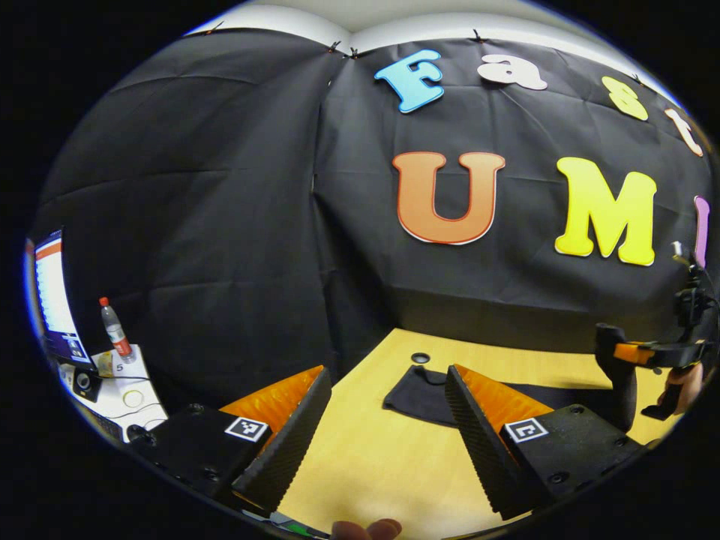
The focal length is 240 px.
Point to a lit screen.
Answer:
(52,296)

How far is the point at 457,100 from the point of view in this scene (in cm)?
48.7

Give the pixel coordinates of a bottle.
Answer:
(113,330)

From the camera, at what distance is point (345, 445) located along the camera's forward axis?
0.320 m

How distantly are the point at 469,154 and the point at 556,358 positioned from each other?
2.304 ft

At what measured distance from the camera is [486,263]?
1.800ft

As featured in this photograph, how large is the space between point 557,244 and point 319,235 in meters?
0.679

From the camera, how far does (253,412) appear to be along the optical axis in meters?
0.084

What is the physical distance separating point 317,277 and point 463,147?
616 mm

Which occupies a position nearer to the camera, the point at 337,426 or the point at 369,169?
the point at 337,426

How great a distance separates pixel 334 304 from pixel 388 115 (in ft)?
2.384

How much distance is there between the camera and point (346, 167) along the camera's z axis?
66.4cm

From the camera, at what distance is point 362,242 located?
69.8 cm

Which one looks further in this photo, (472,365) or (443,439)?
(472,365)

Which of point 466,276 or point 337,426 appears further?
point 466,276

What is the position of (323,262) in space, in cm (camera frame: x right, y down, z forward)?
(-11.7, -2.8, 76.0)

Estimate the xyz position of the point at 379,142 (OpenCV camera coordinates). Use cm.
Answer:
(4.6, -44.4, 63.7)

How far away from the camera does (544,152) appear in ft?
1.329

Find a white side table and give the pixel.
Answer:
(130, 390)

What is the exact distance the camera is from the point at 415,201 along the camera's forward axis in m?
0.617
